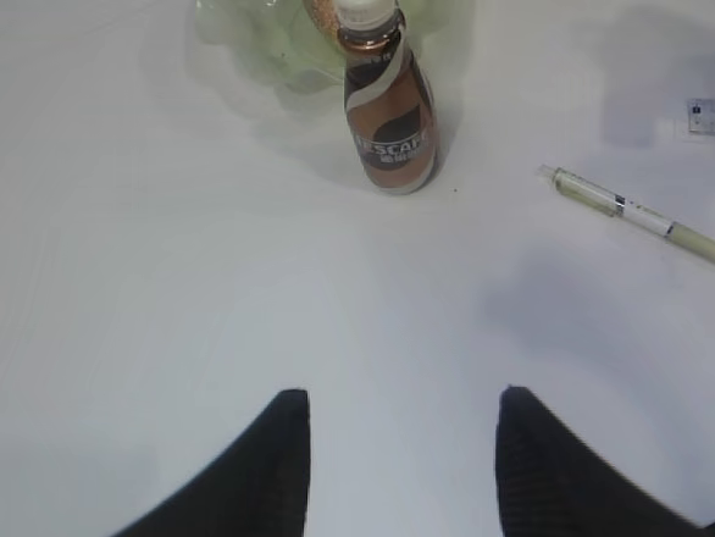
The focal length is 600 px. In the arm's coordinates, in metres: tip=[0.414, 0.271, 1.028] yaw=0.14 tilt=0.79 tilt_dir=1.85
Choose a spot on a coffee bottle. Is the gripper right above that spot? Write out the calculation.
Coffee bottle: at (388, 103)
Where the gripper would land: (456, 504)
Gap right in the picture ≈ -0.028 m
Gap up in the picture ≈ 0.215 m
Picture right, in the arm's axes = (cos(yaw), sin(yaw)) = (cos(0.14), sin(0.14)) = (0.990, 0.140)
Picture up, in the arm's axes = (-sin(yaw), cos(yaw)) = (-0.140, 0.990)
Move = gap right * picture right + gap up * picture up = -0.028 * (0.990, 0.140) + 0.215 * (-0.140, 0.990) = (-0.058, 0.209) m
Target = tip + move = (0.414, 0.271) + (-0.058, 0.209) = (0.356, 0.480) m
Distance to move = sqrt((-0.058)^2 + 0.209^2) = 0.217 m
Lined up (within 0.02 m)? 0.217 >= 0.02, so no
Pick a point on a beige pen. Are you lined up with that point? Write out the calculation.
Beige pen: at (567, 183)
Where the gripper would land: (456, 504)
Gap right in the picture ≈ 0.084 m
Gap up in the picture ≈ 0.206 m
Picture right, in the arm's axes = (cos(yaw), sin(yaw)) = (cos(0.14), sin(0.14)) = (0.990, 0.140)
Picture up, in the arm's axes = (-sin(yaw), cos(yaw)) = (-0.140, 0.990)
Move = gap right * picture right + gap up * picture up = 0.084 * (0.990, 0.140) + 0.206 * (-0.140, 0.990) = (0.054, 0.216) m
Target = tip + move = (0.414, 0.271) + (0.054, 0.216) = (0.468, 0.487) m
Distance to move = sqrt(0.054^2 + 0.216^2) = 0.223 m
Lined up (within 0.02 m)? 0.223 >= 0.02, so no
